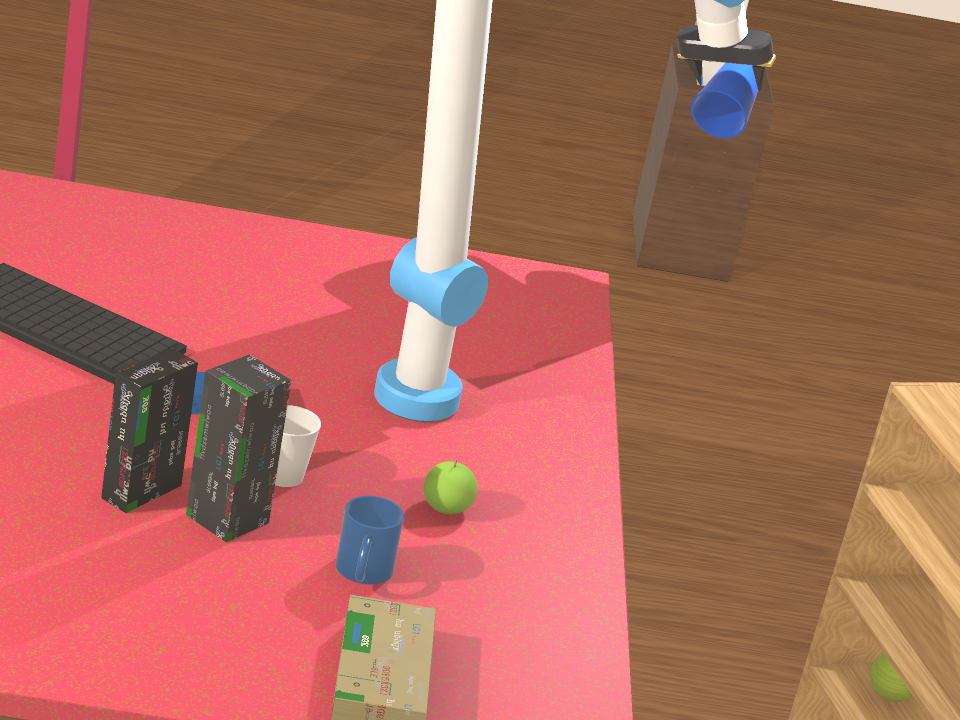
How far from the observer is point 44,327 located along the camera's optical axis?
2.91 metres

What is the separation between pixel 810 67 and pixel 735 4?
11.539 ft

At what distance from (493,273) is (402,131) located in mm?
2310

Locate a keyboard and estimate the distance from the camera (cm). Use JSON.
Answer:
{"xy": [74, 326], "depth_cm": 291.8}

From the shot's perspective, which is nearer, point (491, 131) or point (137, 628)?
point (137, 628)

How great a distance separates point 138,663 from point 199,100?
329.2 cm

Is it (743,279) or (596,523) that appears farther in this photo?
(743,279)

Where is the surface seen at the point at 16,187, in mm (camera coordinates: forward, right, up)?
(3270, -663, 247)

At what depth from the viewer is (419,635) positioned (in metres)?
2.43

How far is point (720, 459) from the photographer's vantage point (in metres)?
4.45

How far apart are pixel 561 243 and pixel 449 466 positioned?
2506 millimetres

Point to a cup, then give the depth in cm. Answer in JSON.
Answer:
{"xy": [726, 101], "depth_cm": 318.3}

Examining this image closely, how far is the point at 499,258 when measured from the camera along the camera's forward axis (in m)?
3.35

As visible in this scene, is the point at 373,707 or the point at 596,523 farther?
the point at 596,523

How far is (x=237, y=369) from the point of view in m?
2.54

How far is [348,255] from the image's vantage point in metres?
3.27

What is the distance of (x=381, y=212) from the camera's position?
5142 mm

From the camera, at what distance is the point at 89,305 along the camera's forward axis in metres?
2.97

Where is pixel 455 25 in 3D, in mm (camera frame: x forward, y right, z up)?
(2626, -28, 385)
